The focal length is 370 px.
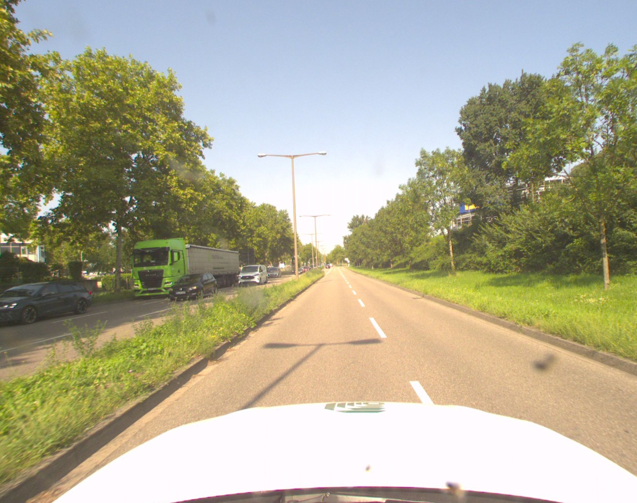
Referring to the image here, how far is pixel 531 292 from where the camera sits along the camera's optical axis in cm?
1276

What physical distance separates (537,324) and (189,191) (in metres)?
21.9

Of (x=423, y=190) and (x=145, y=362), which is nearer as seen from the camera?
(x=145, y=362)

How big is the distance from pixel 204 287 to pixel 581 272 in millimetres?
18615

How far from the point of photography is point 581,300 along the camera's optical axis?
33.1ft

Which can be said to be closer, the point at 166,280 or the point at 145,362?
the point at 145,362

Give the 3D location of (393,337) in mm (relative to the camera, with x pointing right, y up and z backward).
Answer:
(1629, -1823, -7704)

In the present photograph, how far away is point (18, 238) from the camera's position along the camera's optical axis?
4728 centimetres

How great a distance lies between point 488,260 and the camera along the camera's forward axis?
79.3 feet

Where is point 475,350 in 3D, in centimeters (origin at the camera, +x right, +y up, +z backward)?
(279, -172, -623)

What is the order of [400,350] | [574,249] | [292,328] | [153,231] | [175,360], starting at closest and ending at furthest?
[175,360] < [400,350] < [292,328] < [574,249] < [153,231]

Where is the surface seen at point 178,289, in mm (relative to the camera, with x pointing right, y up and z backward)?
(-7346, -2001, -20227)

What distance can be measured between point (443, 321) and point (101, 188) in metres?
19.7

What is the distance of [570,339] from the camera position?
19.9ft

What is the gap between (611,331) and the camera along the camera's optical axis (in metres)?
5.39

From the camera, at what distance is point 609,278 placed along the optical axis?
1254 centimetres

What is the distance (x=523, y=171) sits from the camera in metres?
11.6

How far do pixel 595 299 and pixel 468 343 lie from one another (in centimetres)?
605

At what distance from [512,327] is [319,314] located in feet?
19.2

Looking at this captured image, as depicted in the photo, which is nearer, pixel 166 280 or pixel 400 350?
pixel 400 350

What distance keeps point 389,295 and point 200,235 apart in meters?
25.6

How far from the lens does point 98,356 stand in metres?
5.76

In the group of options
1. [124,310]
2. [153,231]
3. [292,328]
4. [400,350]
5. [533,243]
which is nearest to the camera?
[400,350]
